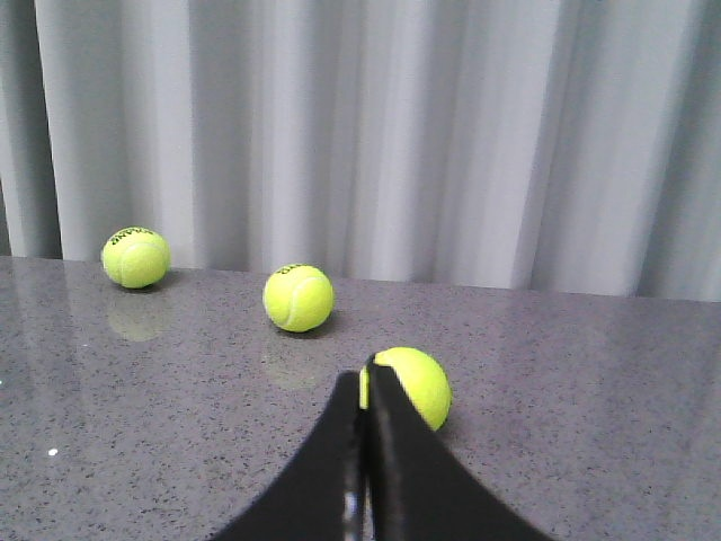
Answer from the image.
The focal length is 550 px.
(1) Let's figure out how wide the tennis ball @ [299, 298] is.
a. 0.068 meters b. 0.011 meters c. 0.037 meters d. 0.020 meters
Solution: a
(2) Work out how far the tennis ball @ [299, 298] is from the camera's viewpoint.
a. 1.038 meters b. 0.515 meters c. 2.091 meters d. 0.255 meters
Solution: b
